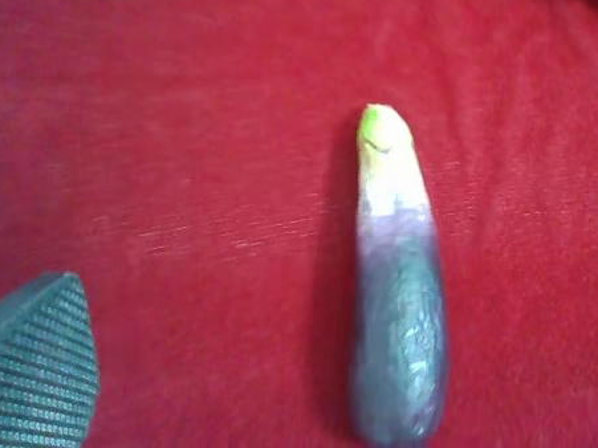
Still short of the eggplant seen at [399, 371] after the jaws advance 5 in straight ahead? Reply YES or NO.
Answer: YES
